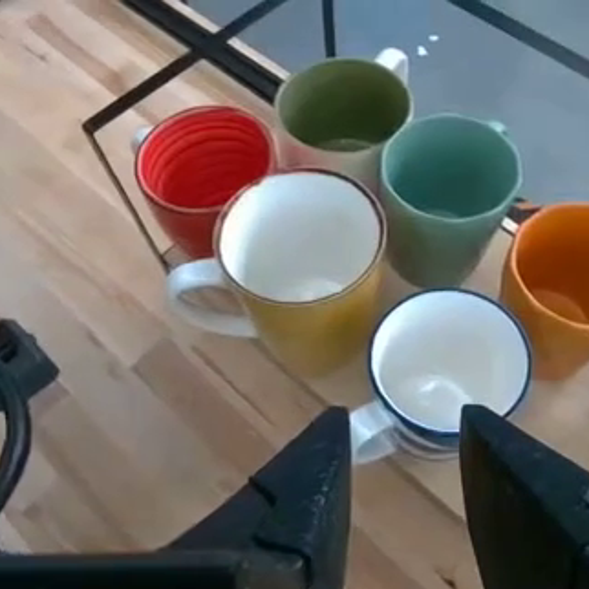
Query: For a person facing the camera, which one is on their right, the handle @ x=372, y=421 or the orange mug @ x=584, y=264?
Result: the handle
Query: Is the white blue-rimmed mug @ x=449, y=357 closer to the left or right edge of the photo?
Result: right
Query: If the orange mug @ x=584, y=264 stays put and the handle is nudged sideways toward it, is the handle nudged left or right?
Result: right
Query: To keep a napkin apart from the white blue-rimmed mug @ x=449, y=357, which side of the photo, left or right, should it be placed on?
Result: left
